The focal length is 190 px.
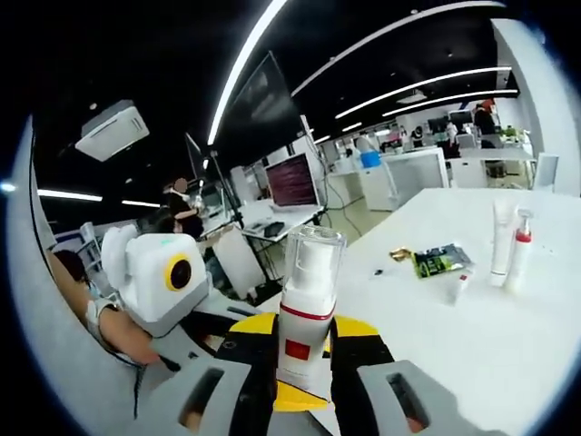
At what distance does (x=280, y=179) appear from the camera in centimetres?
89.9

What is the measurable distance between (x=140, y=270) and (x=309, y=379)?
132 millimetres

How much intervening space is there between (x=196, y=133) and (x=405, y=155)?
152.93 inches

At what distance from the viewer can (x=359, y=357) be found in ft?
0.200

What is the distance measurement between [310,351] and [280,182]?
874mm

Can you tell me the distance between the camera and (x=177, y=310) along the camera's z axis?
0.356ft

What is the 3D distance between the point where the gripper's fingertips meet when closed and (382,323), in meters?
0.272

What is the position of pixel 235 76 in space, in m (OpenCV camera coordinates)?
(-0.853, -1.918, 1.759)

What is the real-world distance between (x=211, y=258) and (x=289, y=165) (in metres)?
1.285

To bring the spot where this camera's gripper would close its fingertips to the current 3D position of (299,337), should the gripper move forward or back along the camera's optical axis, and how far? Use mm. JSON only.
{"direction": "back", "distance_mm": 33}

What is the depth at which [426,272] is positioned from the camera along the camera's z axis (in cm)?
38.7

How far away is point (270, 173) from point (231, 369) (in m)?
0.975

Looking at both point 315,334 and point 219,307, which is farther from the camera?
point 219,307

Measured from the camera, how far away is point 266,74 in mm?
512

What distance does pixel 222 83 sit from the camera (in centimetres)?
205.7

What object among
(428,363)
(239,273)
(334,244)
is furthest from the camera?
(239,273)

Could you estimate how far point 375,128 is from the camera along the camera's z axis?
196.26 inches

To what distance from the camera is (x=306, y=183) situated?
0.769 metres

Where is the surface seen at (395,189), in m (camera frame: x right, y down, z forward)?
(0.654, -0.272, 1.229)

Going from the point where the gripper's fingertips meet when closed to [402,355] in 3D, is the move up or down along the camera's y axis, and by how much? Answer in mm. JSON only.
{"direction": "down", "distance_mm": 155}

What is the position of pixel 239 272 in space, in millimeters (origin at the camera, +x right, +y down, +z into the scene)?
(-630, 446, 1794)

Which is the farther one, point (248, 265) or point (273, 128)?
point (248, 265)

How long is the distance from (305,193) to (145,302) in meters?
0.745

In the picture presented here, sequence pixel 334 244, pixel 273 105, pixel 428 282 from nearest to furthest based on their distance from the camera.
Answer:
pixel 334 244
pixel 428 282
pixel 273 105

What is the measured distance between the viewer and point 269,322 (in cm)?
9.1

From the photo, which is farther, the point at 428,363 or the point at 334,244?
the point at 428,363

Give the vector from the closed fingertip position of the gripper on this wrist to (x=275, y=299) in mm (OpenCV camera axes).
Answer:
(-91, 152, 401)
